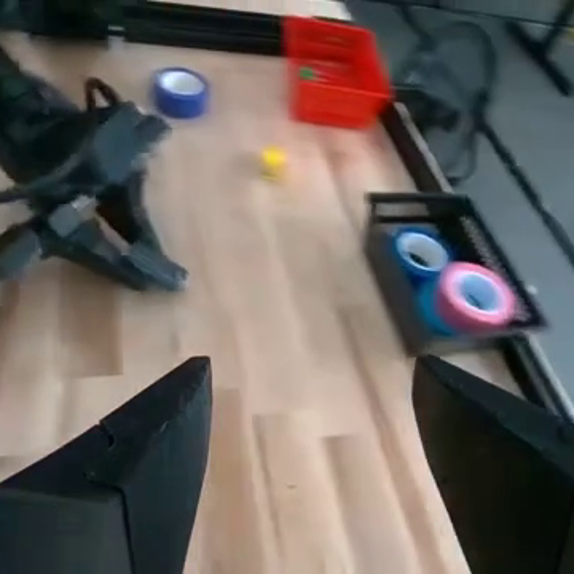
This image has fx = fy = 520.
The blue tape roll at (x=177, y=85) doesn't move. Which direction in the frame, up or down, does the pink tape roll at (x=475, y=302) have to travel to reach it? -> Up
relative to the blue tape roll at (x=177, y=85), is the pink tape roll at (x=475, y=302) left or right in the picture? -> Right
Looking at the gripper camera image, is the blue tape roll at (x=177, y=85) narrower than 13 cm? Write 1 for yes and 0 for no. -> 1
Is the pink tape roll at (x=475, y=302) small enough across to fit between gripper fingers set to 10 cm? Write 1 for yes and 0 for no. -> 1
